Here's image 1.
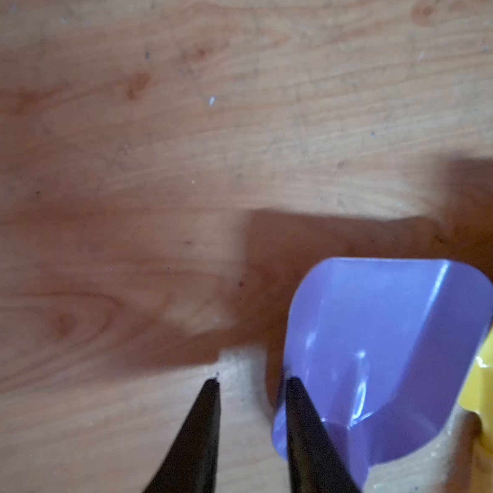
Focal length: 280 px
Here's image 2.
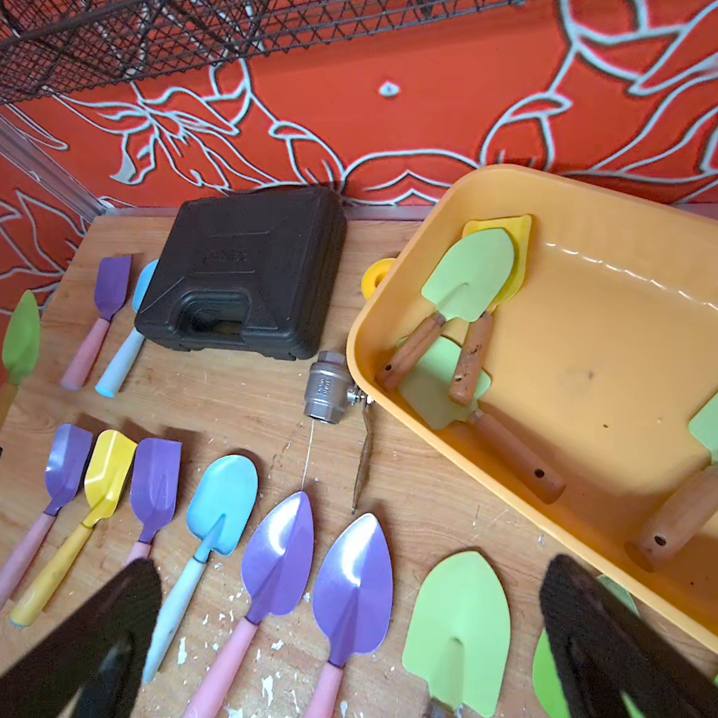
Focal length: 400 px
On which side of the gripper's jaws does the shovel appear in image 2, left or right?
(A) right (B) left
B
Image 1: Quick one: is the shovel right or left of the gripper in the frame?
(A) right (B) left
A
